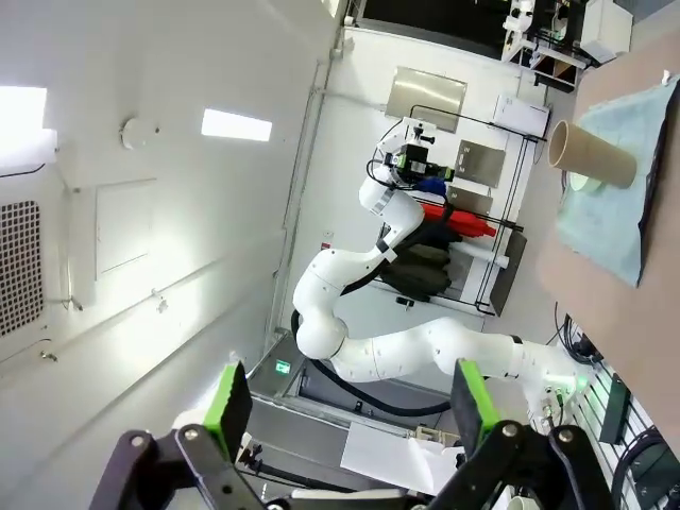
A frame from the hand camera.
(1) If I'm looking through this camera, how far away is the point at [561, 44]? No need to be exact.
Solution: Roughly 225 cm from the viewpoint.
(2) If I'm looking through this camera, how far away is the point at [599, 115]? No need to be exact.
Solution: Roughly 68 cm from the viewpoint.
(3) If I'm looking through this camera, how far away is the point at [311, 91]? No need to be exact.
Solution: Roughly 372 cm from the viewpoint.
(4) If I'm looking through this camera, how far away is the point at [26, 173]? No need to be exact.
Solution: Roughly 103 cm from the viewpoint.
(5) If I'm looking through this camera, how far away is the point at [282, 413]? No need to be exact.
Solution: Roughly 332 cm from the viewpoint.
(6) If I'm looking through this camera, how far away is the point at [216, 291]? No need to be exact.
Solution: Roughly 286 cm from the viewpoint.
